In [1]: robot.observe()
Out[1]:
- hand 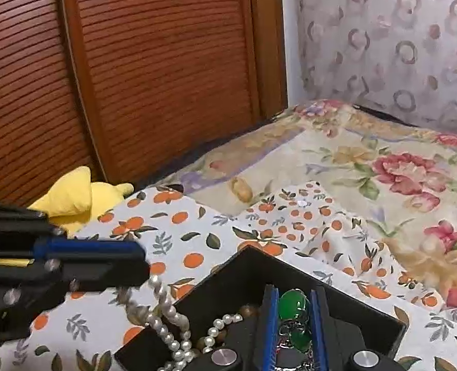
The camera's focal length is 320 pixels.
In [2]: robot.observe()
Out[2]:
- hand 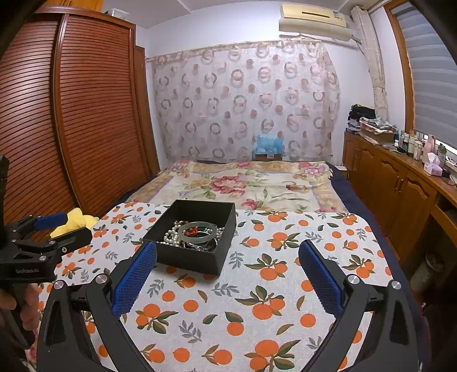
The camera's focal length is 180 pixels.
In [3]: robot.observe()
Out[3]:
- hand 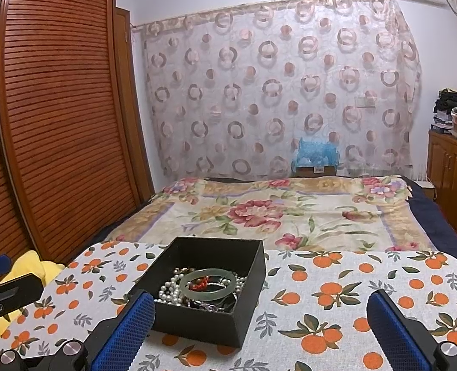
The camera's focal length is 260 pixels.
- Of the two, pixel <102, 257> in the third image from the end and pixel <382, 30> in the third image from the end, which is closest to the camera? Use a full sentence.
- Pixel <102, 257> in the third image from the end is closer.
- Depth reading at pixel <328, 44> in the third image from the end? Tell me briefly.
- The depth is 1913 mm.
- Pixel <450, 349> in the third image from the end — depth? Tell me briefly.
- Its depth is about 163 mm.
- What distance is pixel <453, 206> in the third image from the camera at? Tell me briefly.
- 1318 mm or so.
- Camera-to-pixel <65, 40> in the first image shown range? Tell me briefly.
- It's roughly 746 mm from the lens.
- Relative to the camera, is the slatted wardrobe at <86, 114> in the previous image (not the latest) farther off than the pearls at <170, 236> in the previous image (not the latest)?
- Yes
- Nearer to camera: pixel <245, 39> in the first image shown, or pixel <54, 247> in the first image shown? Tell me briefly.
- That's pixel <54, 247> in the first image shown.
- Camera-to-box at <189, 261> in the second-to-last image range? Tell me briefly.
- 248 mm, roughly.
